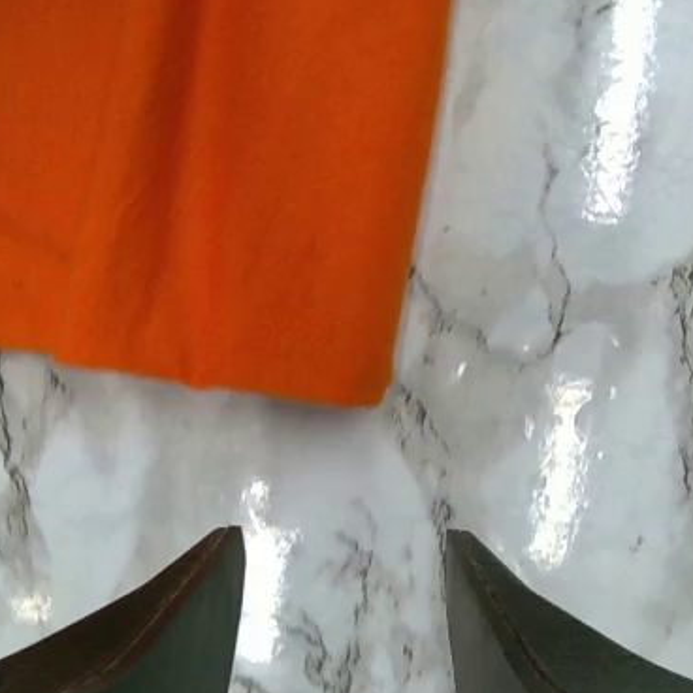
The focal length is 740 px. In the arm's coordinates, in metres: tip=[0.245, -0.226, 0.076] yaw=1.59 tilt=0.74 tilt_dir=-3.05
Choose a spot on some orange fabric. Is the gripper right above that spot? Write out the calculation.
Orange fabric: pixel (164, 185)
Spot straight below the gripper: (370, 485)
Error right in the picture ≈ -0.047 m
Error up in the picture ≈ 0.079 m
Picture right, in the arm's axes = (cos(yaw), sin(yaw)) = (cos(1.59), sin(1.59)) = (-0.019, 1.000)
Picture up, in the arm's axes = (-sin(yaw), cos(yaw)) = (-1.000, -0.019)
Move = error right * picture right + error up * picture up = -0.047 * (-0.019, 1.000) + 0.079 * (-1.000, -0.019) = (-0.078, -0.049) m
New position = tip + move = (0.245, -0.226) + (-0.078, -0.049) = (0.167, -0.275) m
Distance to move = sqrt((-0.078)^2 + (-0.049)^2) = 0.092 m
Lined up (within 0.02 m)? 0.092 >= 0.02, so no
